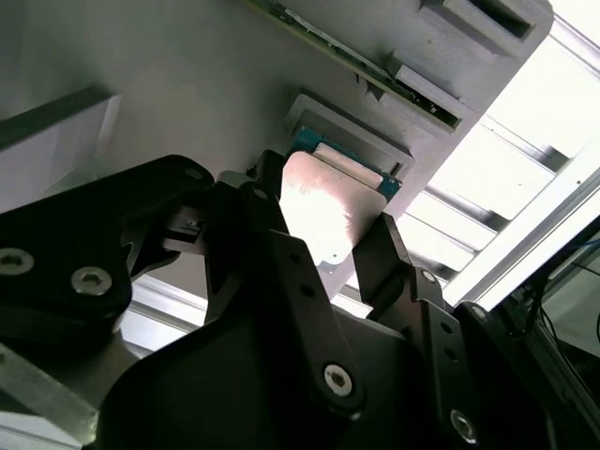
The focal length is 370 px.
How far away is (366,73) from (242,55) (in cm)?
5.5

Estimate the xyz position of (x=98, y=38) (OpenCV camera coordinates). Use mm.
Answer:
(-81, -75, 150)

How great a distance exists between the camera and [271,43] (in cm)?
14.9

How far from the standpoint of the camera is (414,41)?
14.6cm

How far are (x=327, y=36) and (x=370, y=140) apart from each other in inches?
1.74

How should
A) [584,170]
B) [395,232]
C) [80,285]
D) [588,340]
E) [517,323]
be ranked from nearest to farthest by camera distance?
[80,285]
[395,232]
[584,170]
[517,323]
[588,340]

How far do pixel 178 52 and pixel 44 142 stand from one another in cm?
6.3

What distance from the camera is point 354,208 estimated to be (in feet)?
0.48

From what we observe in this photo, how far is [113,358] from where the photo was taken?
0.07 metres

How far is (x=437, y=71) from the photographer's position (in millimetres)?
151

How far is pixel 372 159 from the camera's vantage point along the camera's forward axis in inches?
6.38

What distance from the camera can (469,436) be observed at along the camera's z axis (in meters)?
0.07

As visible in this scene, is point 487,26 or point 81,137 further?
point 81,137

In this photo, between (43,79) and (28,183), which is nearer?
(28,183)

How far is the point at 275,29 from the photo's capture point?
5.75 inches

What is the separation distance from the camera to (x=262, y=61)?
152mm

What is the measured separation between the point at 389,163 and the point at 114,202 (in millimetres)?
115

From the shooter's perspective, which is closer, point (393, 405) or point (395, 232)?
point (393, 405)

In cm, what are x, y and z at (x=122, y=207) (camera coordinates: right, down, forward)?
(-4.1, -0.3, 8.5)

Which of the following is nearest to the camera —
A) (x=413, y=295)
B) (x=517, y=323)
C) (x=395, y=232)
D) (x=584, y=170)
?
(x=413, y=295)

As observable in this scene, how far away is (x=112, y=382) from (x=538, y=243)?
213 millimetres

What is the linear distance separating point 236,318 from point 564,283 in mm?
1293

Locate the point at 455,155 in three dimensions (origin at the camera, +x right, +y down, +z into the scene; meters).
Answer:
(0.074, -0.032, 0.175)
